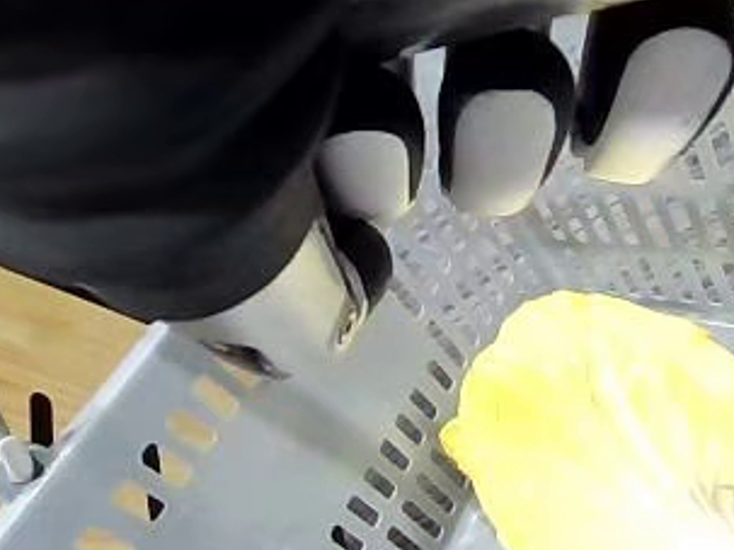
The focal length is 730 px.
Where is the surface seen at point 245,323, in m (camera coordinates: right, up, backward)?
(-0.016, -0.006, -0.097)

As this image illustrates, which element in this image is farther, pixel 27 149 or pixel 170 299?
pixel 170 299

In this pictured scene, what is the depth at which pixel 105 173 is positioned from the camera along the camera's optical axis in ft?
0.207

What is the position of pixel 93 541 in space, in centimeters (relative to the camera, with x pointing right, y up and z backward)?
(-7.8, -7.5, -21.7)

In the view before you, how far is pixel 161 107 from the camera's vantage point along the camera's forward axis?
5.9 centimetres

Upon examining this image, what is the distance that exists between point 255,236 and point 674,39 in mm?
58

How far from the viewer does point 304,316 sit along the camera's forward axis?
10.2 cm

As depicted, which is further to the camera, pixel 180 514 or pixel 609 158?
pixel 180 514

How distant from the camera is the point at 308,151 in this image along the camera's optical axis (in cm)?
7.6

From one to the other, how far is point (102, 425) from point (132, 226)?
16.1cm

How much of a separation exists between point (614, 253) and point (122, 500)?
0.761ft

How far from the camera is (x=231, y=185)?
70 mm

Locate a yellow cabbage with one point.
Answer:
(633, 463)

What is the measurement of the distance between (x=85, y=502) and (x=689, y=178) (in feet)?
0.770

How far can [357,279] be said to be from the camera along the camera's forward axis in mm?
115

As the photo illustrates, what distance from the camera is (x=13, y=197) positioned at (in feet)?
0.212

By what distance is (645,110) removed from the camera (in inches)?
3.92

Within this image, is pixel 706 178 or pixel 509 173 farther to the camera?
pixel 706 178
